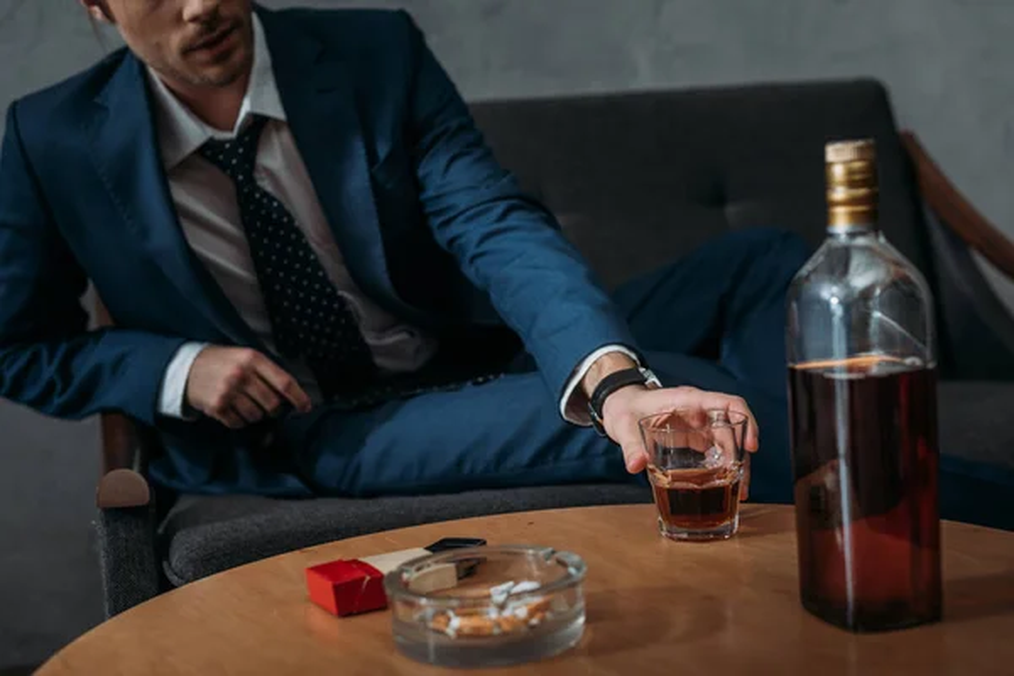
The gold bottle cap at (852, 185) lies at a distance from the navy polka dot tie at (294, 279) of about 1.23 m.
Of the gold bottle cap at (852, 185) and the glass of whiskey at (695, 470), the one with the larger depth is the glass of whiskey.
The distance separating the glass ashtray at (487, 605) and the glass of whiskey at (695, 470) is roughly 0.31 m.
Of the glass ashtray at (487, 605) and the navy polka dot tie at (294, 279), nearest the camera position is the glass ashtray.
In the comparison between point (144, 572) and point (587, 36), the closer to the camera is point (144, 572).
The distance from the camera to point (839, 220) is 1.47 m.
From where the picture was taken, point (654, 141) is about 3.10 m away.
